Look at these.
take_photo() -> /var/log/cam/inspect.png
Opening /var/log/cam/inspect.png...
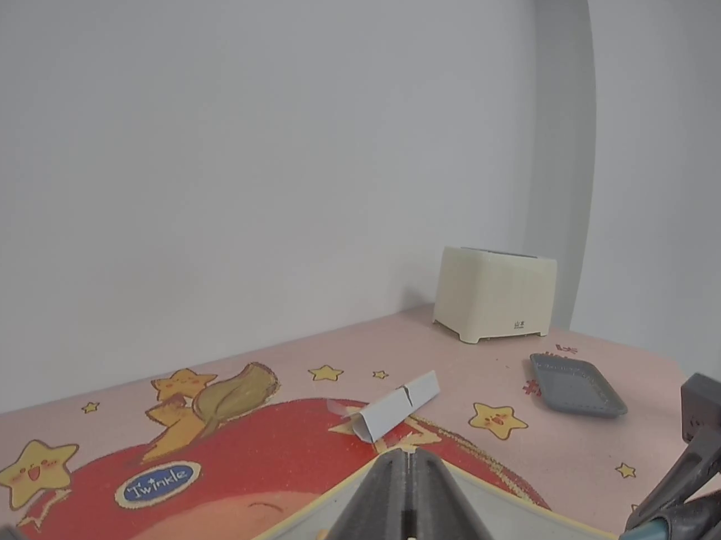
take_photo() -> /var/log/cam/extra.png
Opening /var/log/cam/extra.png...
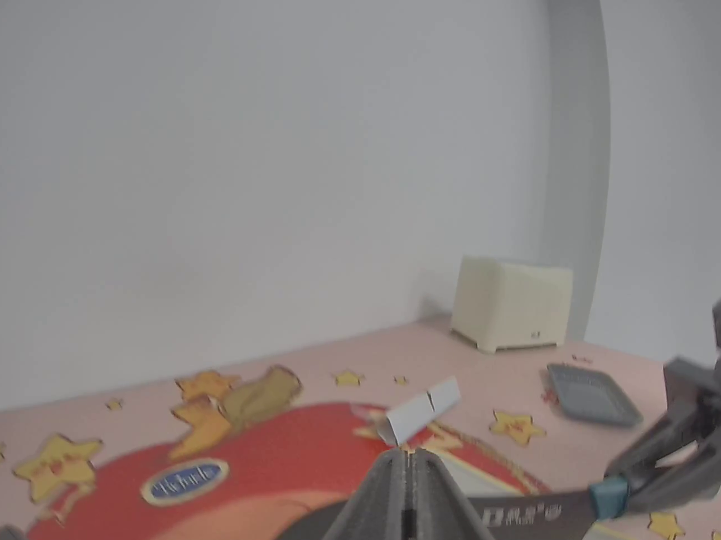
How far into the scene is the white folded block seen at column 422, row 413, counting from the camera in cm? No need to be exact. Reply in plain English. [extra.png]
Looking through the camera, the white folded block seen at column 422, row 413 is about 27 centimetres away.
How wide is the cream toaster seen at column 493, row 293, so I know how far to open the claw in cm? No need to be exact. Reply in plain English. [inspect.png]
The cream toaster seen at column 493, row 293 has a width of 15 centimetres.
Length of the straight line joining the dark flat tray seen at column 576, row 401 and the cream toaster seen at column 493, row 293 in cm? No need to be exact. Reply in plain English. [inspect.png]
distance from the dark flat tray seen at column 576, row 401 to the cream toaster seen at column 493, row 293 is roughly 23 centimetres
